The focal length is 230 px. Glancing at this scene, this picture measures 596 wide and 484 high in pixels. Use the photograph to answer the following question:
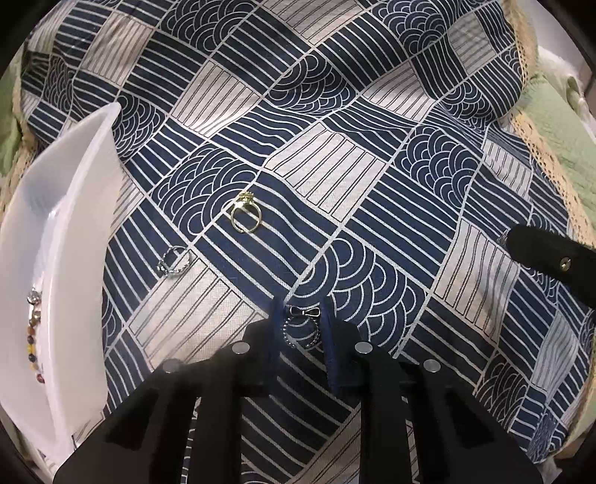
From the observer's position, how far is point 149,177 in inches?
6.68

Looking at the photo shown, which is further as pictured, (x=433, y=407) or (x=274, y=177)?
(x=274, y=177)

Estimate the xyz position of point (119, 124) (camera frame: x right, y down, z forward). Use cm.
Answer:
(-20.7, -14.2, 17.6)

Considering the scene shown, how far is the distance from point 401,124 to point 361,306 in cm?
17.8

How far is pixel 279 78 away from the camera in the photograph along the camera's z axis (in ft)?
0.596

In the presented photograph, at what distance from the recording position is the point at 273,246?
0.461 feet

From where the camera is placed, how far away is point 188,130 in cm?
19.2

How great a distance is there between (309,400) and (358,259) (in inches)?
3.45

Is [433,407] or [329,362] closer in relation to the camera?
[433,407]

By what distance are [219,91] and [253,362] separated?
9.38 inches

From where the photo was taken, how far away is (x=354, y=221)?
0.148 meters

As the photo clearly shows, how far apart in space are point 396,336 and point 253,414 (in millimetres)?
93

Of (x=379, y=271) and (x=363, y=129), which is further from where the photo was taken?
(x=363, y=129)

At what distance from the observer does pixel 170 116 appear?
0.190 meters

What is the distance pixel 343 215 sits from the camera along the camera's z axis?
0.489 ft

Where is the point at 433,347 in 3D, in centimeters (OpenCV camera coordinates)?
(8.3, 6.1, 11.3)

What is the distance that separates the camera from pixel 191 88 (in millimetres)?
176
